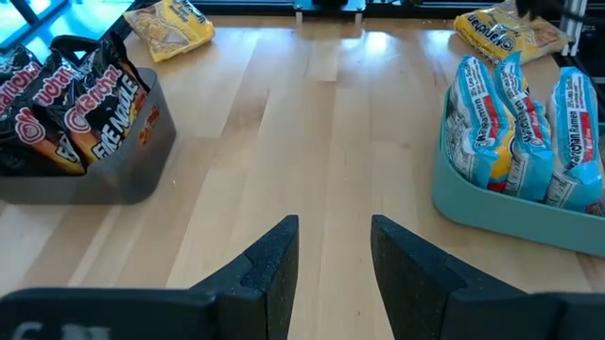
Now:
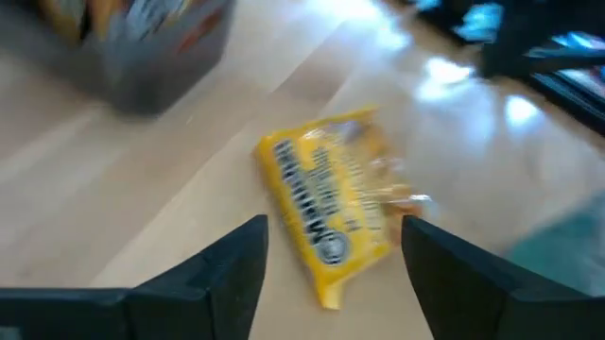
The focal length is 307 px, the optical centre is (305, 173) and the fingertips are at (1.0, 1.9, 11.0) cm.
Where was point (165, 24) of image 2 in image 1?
[126, 132]
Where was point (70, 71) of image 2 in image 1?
[87, 192]
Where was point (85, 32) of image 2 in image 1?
[85, 165]
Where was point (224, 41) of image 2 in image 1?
[171, 120]
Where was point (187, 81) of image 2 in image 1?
[161, 159]
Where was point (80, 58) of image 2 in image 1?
[89, 181]
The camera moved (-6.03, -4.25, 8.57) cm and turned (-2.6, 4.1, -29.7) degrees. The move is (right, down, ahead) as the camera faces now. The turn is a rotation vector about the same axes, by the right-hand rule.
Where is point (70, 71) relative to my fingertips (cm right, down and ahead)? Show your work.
In image 1: (87, 192)
Lens distortion: small
Without the rotation = (87, 192) rotated by (2.6, -4.1, 29.7) degrees = (76, 56)
Parallax in y = 56 - 71 = -15 px
Pixels from centre = 56 - 173 = -117 px
Depth = (focal length * move down - pixels from centre * move ahead) / parallax = (307 * (-4.25) - (-117) * 8.57) / (-15) = (-1304.75 - (-1002.69)) / (-15) = -302.06 / (-15) = 20.1 cm
Right of the camera: about -15.6 cm
Down from the camera: about -6.7 cm
Offset = (right, down, depth) - fingertips = (-15.6, -6.7, 20.1) - (1.0, 1.9, 11.0) = (-16.6, -8.6, 9.1) cm
Between the fingers? no
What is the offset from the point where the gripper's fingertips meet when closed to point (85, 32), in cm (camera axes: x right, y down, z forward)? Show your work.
In image 1: (85, 165)
Lens distortion: small
Without the rotation = (85, 165) rotated by (2.6, -4.1, 29.7) degrees = (88, 30)
Parallax in x = 88 - 85 = 3 px, too small to triangulate
Depth by eye: about 17.8 cm
Right of the camera: about -12.9 cm
Down from the camera: about -8.3 cm
Offset = (right, down, depth) - fingertips = (-12.9, -8.3, 17.8) - (1.0, 1.9, 11.0) = (-13.9, -10.2, 6.8) cm
Between the fingers? no
